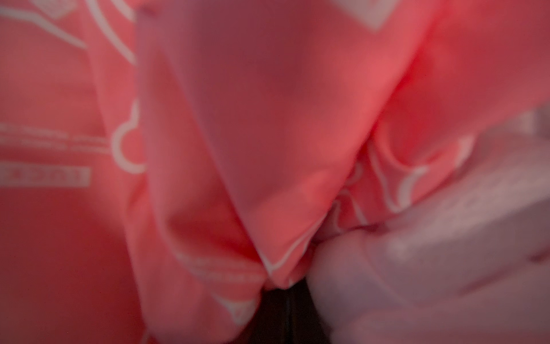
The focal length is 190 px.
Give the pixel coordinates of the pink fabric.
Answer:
(267,119)

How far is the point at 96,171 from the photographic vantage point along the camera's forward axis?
66mm

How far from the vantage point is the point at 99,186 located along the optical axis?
2.63 inches

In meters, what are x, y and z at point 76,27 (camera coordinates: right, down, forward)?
(-0.071, -0.043, 0.066)

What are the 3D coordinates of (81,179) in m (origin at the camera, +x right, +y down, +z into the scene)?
(-0.069, 0.006, 0.065)

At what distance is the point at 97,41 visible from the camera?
0.199 ft

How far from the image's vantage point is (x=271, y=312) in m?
0.064

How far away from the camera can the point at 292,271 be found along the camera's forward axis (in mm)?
75

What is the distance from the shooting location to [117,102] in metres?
0.061

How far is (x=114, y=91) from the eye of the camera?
0.061 m

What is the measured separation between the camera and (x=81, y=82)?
0.215 ft

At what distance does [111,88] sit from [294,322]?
9.0cm
